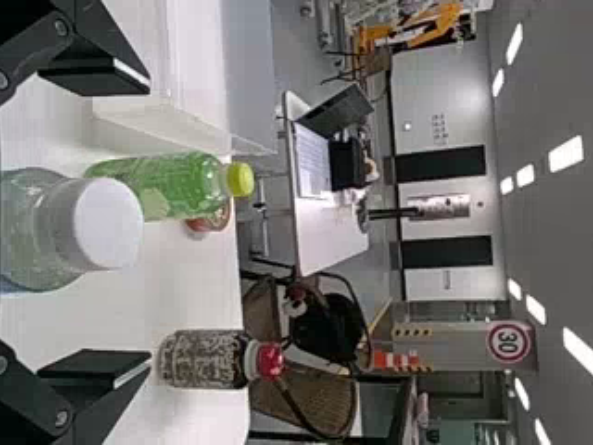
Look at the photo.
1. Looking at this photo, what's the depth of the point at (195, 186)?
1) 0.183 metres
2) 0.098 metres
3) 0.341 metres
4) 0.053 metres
3
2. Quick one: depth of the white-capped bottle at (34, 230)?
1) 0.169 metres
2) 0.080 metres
1
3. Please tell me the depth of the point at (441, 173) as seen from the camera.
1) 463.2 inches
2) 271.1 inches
2
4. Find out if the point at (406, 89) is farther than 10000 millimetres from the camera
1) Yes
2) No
2
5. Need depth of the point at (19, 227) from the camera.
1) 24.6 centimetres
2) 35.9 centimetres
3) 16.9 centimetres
3
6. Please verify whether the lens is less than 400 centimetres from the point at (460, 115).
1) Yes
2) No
2
